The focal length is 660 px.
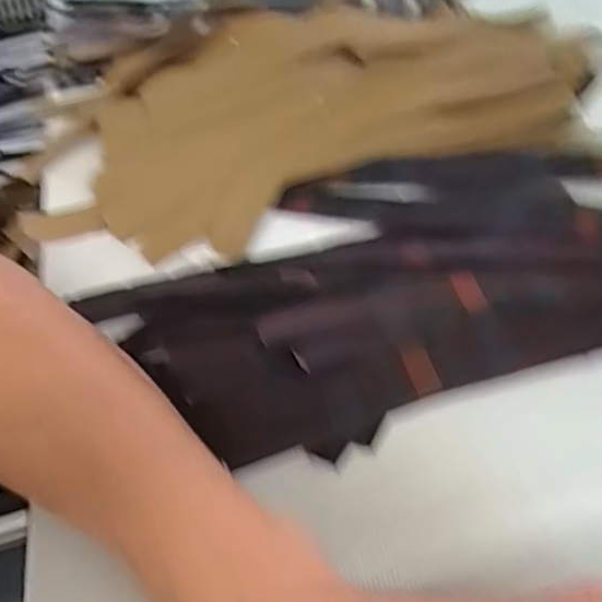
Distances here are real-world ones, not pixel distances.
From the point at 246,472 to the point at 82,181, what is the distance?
0.618ft

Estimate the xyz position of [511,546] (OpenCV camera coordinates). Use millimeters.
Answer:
(80, 93, 254)

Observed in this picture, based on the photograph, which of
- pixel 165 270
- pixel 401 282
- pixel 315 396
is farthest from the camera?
pixel 165 270

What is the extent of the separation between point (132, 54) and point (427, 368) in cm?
26.3

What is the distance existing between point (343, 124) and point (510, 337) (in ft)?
0.495

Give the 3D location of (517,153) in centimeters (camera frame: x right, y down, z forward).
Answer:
(11.6, -7.9, 36.2)

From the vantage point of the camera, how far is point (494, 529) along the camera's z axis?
10.13 inches

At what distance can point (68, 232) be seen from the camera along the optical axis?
0.343 metres

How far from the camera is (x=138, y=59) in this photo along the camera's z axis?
39.0cm

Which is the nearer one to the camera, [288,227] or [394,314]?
[394,314]

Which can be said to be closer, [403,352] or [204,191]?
[403,352]

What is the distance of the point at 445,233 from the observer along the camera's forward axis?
0.317 meters

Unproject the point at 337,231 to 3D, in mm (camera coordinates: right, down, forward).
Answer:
(18, -36, 338)

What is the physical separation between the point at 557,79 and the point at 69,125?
28.3cm

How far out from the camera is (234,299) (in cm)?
29.3

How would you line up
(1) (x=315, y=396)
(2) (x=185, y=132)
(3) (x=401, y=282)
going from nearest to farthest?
1. (1) (x=315, y=396)
2. (3) (x=401, y=282)
3. (2) (x=185, y=132)

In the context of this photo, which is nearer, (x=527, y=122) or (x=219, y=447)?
(x=219, y=447)

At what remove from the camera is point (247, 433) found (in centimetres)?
26.3

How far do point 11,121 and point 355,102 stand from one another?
0.368 meters

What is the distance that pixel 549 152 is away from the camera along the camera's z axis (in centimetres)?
36.0

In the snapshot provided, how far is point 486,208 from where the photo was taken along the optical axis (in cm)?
33.0

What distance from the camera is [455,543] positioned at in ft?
0.842
